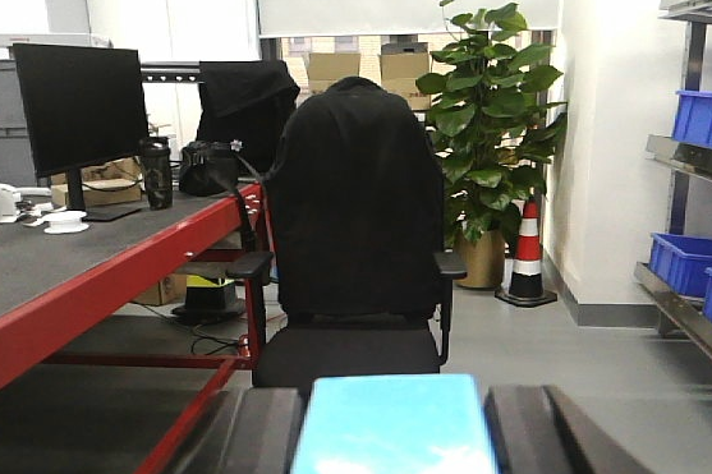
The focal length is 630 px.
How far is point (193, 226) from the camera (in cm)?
169.0
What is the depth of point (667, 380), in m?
2.35
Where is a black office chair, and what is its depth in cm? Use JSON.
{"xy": [353, 230], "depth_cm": 190.3}
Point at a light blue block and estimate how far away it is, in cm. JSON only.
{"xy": [395, 468], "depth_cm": 8.4}
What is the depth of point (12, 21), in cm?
300.1
